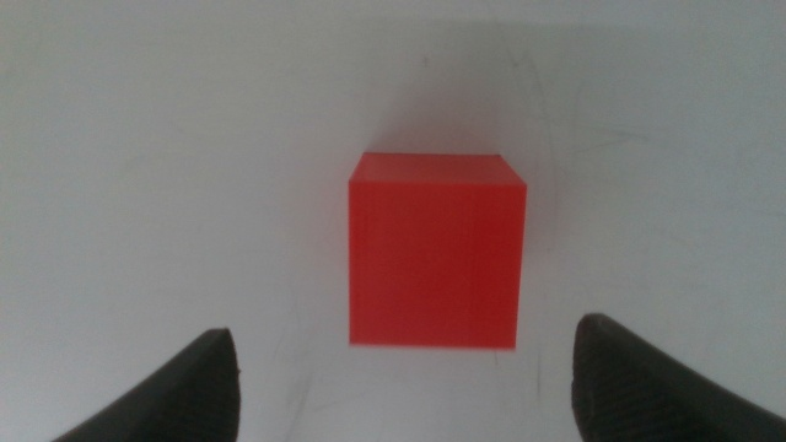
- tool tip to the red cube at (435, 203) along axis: 43 mm
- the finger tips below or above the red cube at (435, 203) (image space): below
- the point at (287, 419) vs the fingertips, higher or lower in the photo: lower
